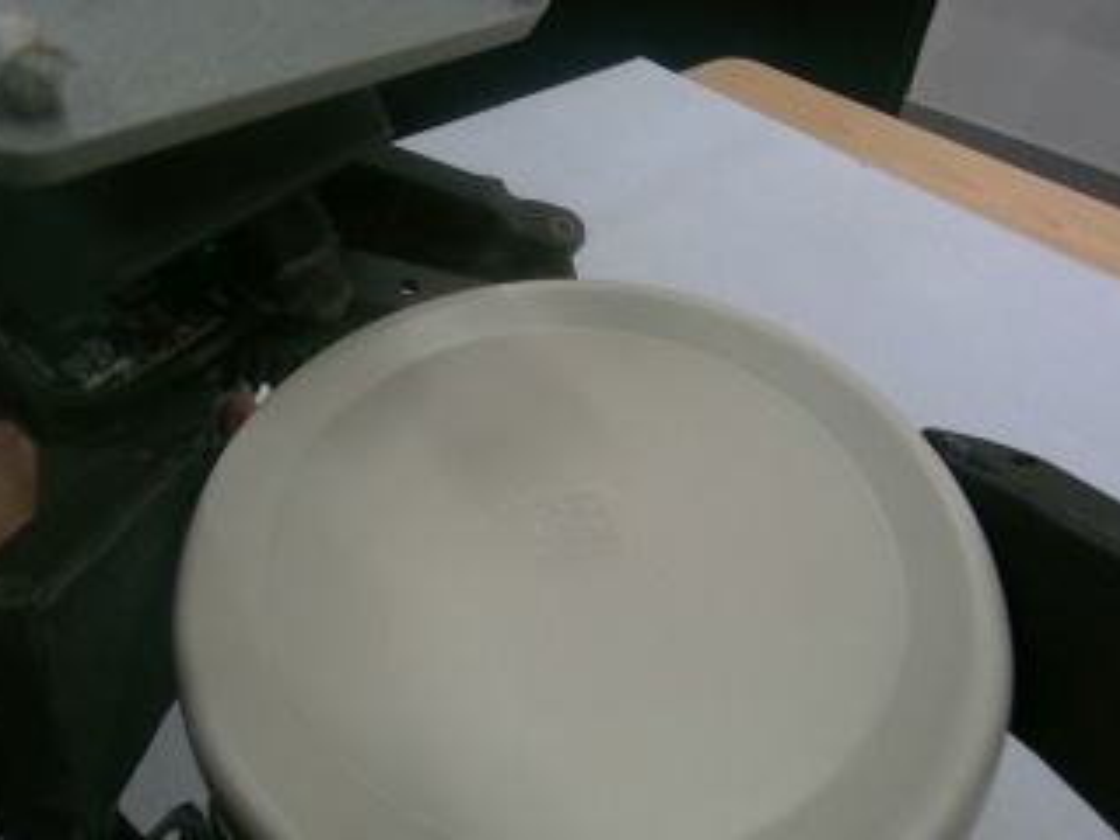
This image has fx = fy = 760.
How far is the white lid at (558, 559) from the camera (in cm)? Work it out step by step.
True size ≈ 7.6 cm
Endpoints: (187, 559), (988, 559)
Apparent size = 988 − 187 = 801 px
Distance = focal length × true size / apparent size = 760 × 7.6 / 801 = 7.2 cm
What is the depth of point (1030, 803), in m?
0.20
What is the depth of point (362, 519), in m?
0.07
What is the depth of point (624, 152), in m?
0.46
